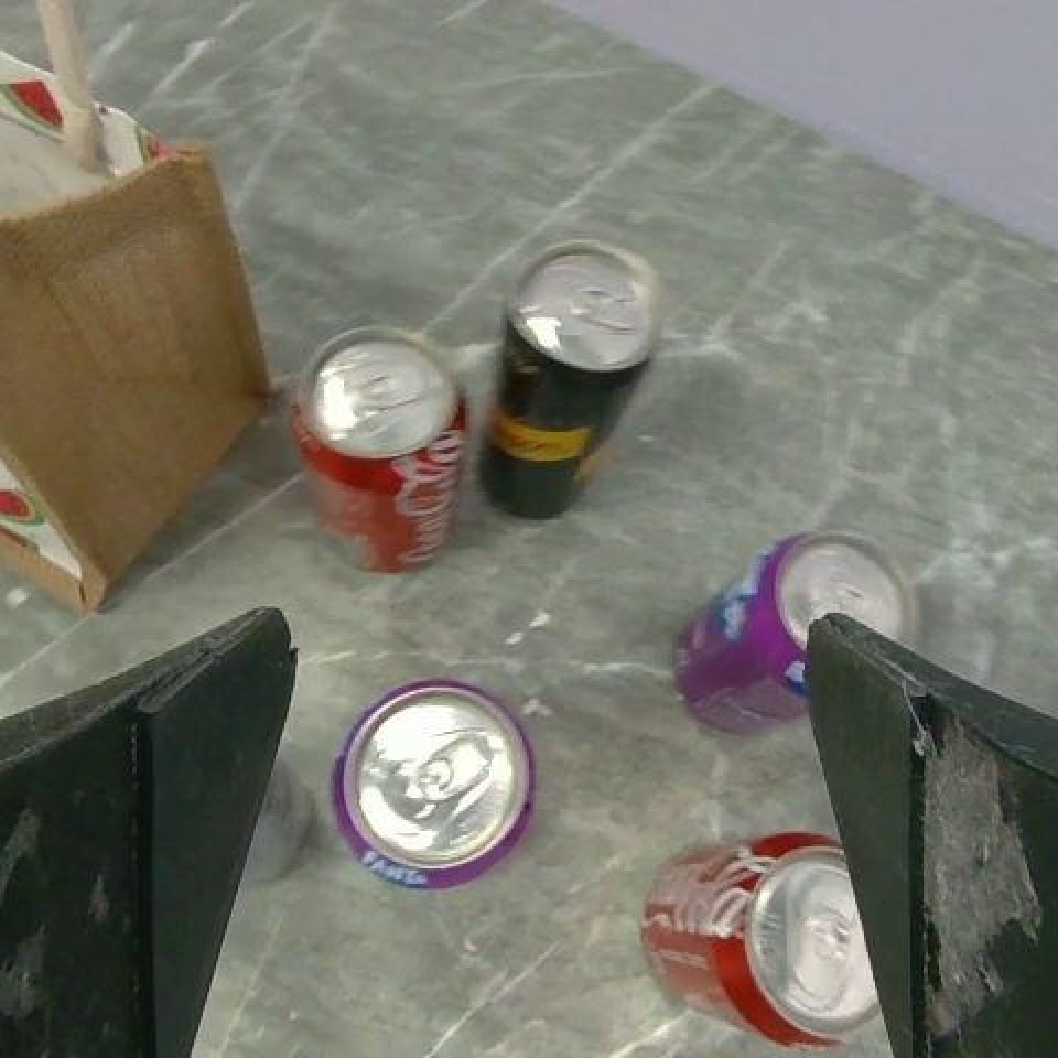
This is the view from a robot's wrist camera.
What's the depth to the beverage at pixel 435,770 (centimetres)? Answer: The beverage at pixel 435,770 appears at a camera distance of 26.5 cm.
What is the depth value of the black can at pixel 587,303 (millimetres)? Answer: In camera coordinates, the black can at pixel 587,303 has a depth of 304 mm.
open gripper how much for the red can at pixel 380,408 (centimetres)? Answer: The red can at pixel 380,408 measures 5.9 cm across.
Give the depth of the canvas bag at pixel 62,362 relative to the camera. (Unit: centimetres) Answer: The canvas bag at pixel 62,362 has a depth from the camera of 28.2 cm.
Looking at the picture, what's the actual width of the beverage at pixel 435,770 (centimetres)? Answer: The width of the beverage at pixel 435,770 is 6.1 cm.
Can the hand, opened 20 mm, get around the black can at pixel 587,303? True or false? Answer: false
